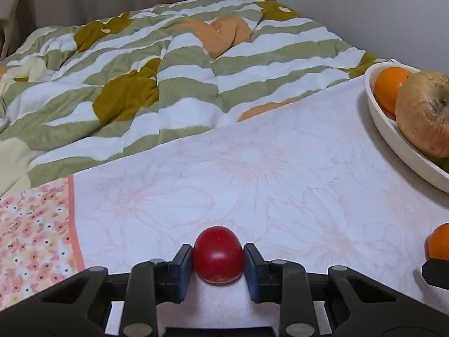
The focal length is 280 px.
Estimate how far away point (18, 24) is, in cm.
73.2
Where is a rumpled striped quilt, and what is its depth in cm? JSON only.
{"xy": [144, 71], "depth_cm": 60.0}
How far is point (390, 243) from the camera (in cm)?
17.1
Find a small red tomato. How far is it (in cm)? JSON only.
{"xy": [218, 259], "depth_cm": 14.7}
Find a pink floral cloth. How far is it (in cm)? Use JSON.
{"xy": [272, 171], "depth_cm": 20.8}
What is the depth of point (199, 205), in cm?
19.1
